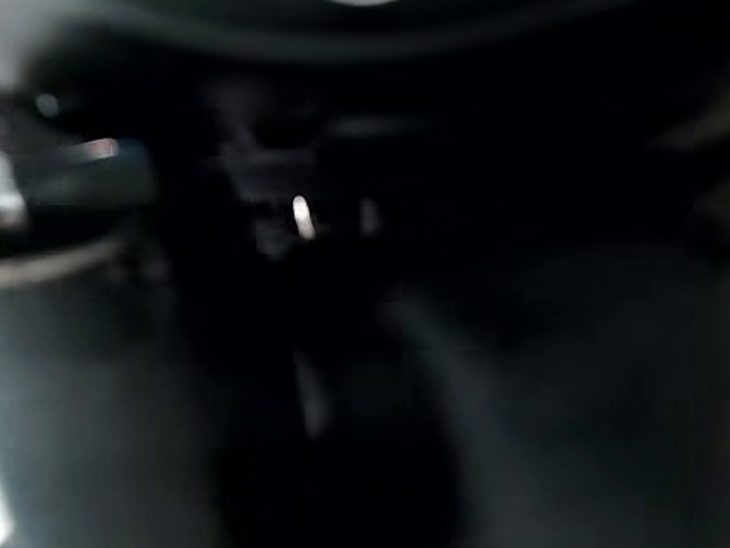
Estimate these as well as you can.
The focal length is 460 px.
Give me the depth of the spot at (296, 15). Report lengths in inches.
2.8
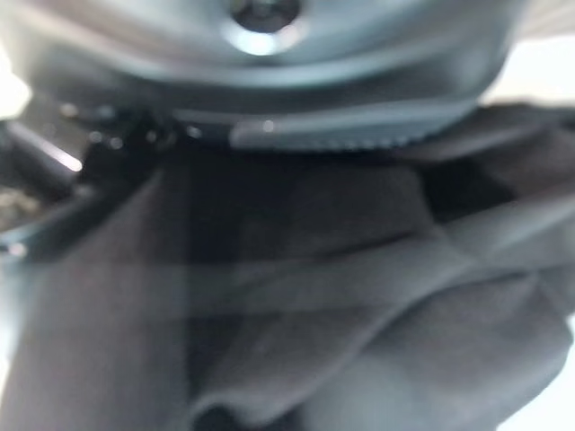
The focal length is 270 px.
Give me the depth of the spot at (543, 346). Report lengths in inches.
2.9
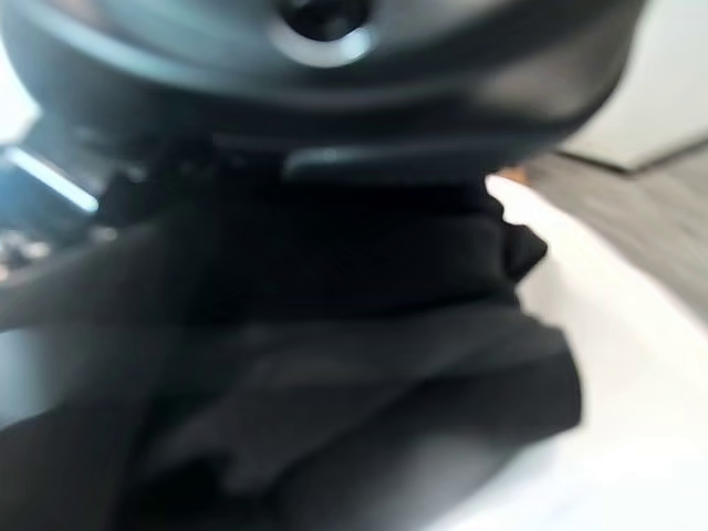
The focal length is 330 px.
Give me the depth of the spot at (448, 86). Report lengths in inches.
1.9
